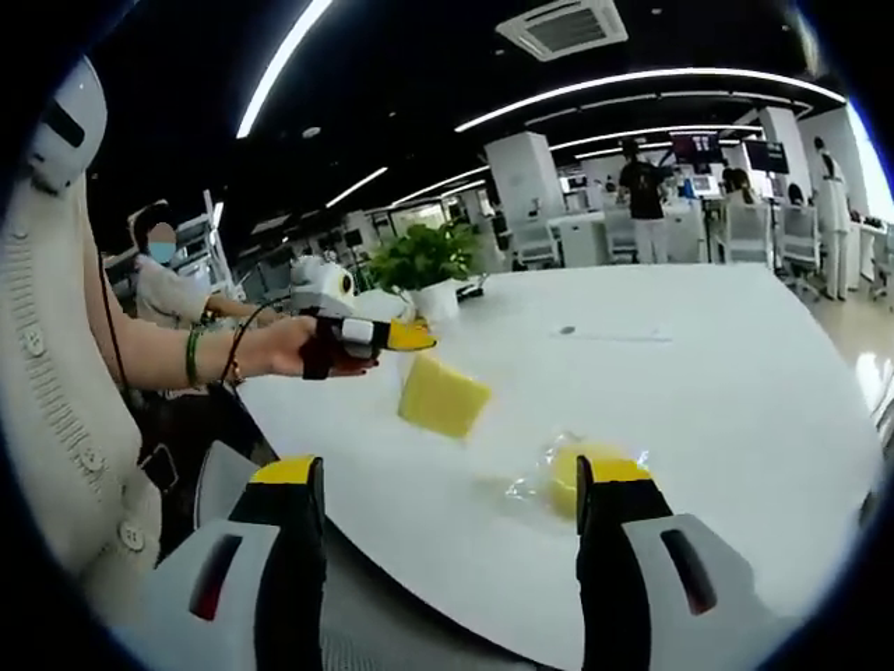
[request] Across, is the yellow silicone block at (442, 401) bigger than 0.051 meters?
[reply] Yep
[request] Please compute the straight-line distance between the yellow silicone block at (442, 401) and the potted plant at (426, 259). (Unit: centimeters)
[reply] About 62.3 centimeters.
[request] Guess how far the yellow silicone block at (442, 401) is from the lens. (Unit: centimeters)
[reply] The yellow silicone block at (442, 401) sits about 30.2 centimeters away.
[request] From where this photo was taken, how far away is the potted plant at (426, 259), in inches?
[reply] 33.6 inches, roughly.
